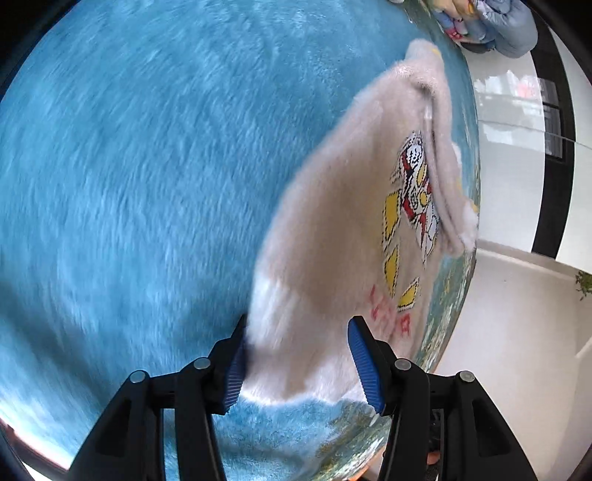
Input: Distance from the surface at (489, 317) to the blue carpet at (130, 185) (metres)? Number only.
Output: 2.180
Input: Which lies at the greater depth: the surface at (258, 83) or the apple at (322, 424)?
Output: Not in this picture.
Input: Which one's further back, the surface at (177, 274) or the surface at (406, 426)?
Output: surface at (177, 274)
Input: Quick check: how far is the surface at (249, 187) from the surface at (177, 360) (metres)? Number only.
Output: 0.103
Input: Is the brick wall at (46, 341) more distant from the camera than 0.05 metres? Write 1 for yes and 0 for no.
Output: Brick wall not visible.
